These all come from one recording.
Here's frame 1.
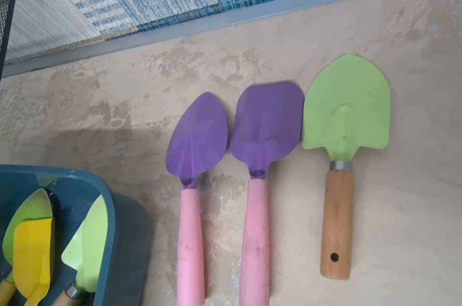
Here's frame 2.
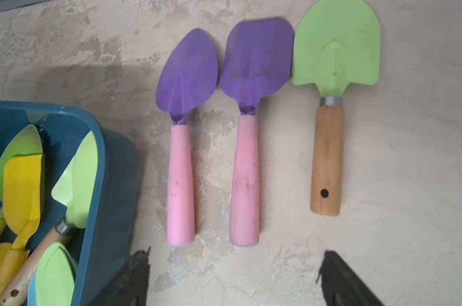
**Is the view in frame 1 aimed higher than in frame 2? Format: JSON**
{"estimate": "yes"}

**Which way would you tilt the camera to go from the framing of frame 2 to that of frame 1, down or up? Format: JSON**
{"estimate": "up"}

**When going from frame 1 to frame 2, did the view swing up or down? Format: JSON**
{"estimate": "down"}

